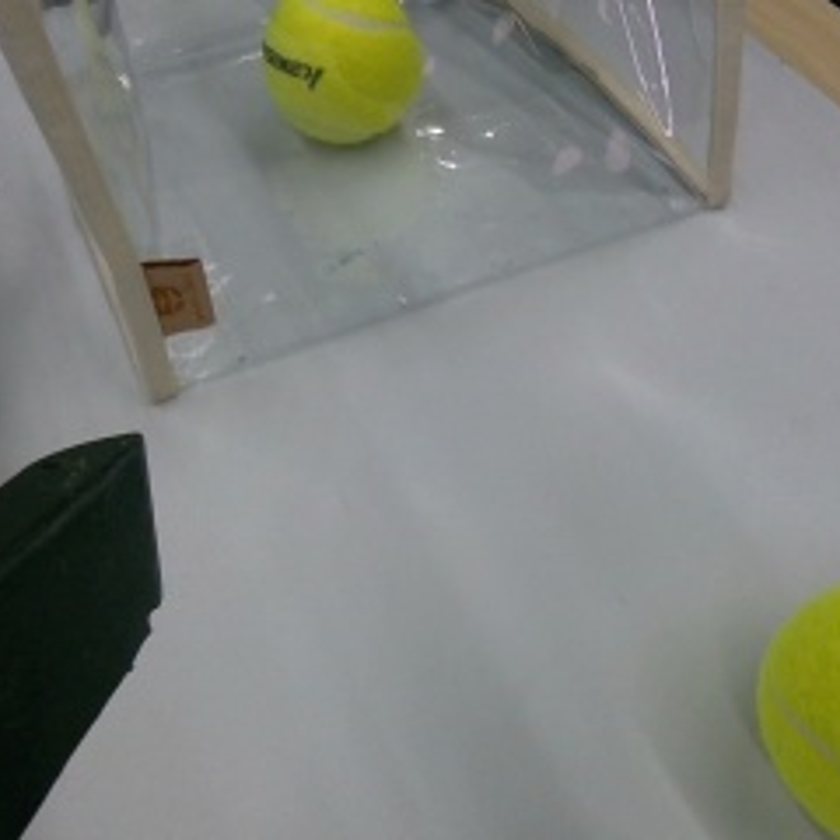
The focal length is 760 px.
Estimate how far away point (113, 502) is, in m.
0.08
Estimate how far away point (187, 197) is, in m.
0.33
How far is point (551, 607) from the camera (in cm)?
23.0
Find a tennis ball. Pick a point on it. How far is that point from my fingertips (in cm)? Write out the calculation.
Where the fingertips would meet: pixel (506, 463), depth ≈ 11.2 cm
Tennis ball: pixel (341, 47), depth ≈ 29.6 cm
Forward = object depth - fingertip depth = 29.6 - 11.2 = 18.4 cm
Right of the fingertips ≈ -5.0 cm
Down from the fingertips ≈ -15.2 cm
Distance = √(forward² + right² + down²) = √(18.4² + (-5.0)² + (-15.2)²) = 24.4 cm
